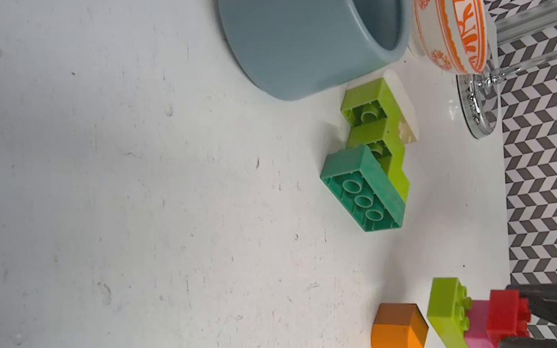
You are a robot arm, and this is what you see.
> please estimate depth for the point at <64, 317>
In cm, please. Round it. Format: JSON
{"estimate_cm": 14}
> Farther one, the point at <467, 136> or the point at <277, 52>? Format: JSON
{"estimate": "point at <467, 136>"}
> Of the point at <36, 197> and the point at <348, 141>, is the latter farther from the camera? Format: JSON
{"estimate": true}
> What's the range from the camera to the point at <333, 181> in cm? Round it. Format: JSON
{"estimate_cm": 26}
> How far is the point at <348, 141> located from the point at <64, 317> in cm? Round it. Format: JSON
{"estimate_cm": 21}
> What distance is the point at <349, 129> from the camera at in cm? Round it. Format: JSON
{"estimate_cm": 30}
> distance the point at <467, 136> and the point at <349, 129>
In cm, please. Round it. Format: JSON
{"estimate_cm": 32}
